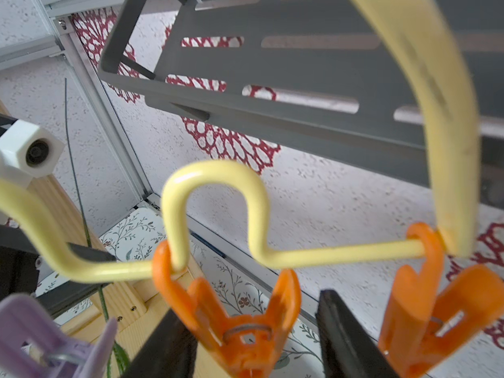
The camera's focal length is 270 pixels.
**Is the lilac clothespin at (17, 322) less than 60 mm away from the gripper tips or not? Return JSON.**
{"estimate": false}

